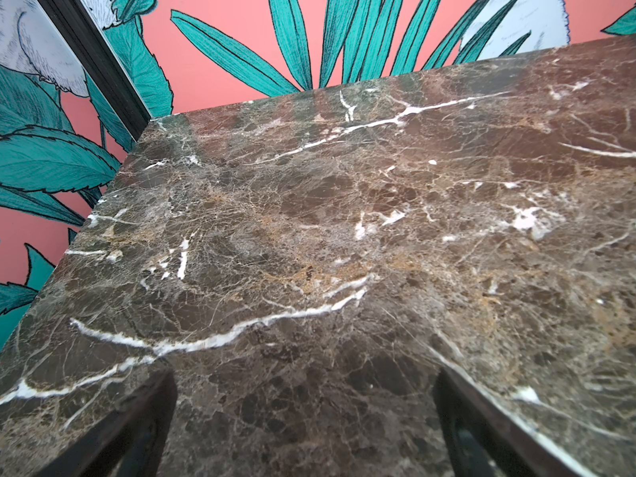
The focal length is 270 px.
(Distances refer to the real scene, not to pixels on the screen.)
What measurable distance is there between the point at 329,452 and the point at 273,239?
0.451 ft

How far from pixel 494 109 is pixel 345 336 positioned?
0.882 feet

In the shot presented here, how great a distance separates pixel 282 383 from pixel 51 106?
15.20 inches

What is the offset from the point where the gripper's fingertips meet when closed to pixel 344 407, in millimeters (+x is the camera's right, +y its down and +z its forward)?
(19, 37, 51)

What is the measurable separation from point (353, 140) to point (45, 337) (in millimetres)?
311

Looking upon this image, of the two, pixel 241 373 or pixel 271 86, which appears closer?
pixel 241 373

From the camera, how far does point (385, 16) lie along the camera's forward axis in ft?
1.112

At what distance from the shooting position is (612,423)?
132mm

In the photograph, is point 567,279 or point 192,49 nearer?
point 567,279

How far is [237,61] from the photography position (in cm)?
36.3

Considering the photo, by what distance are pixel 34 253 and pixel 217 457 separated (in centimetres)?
28.6

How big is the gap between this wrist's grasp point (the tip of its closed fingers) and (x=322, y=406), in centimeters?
6.5

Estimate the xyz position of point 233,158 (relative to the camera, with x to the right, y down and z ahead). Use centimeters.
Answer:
(-9.7, -8.6, 29.7)

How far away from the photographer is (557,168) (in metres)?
0.225

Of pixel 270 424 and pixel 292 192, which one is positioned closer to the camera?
pixel 270 424

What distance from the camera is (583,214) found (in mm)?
197

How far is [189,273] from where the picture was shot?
0.212 meters

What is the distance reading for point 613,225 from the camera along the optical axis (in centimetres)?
18.9

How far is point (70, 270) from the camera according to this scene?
0.231 m

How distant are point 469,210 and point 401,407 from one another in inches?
5.60

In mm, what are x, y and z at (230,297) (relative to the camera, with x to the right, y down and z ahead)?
(-65, 40, 194)

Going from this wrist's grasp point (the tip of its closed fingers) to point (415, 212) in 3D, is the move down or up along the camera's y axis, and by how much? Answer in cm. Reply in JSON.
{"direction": "up", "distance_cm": 6.7}

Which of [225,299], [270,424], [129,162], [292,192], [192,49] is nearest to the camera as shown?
[270,424]

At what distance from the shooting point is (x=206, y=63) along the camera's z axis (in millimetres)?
363

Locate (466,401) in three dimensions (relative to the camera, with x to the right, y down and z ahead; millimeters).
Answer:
(43, 44, 81)

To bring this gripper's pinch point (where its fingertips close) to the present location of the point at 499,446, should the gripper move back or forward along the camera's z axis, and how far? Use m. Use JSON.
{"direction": "back", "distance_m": 0.027}

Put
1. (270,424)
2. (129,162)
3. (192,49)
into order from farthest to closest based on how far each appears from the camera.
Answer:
(192,49)
(129,162)
(270,424)
